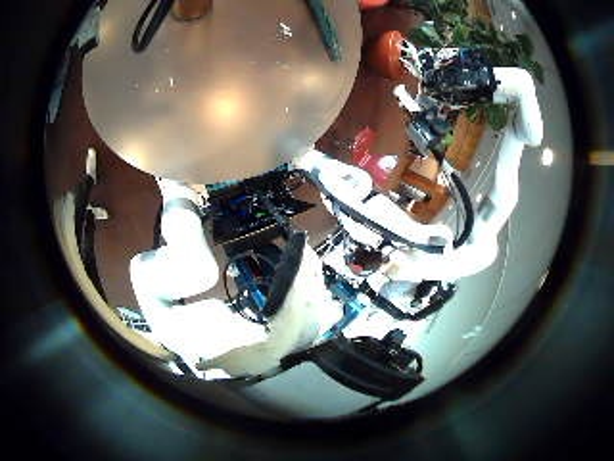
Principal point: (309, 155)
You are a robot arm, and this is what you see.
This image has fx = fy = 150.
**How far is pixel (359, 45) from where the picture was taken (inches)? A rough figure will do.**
20 in

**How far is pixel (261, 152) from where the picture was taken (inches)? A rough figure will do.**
16 in

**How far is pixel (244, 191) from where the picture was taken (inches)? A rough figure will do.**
19 in

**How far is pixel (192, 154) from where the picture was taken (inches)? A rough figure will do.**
11 in

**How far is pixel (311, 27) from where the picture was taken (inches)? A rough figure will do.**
14 in

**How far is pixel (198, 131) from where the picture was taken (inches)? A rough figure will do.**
11 in

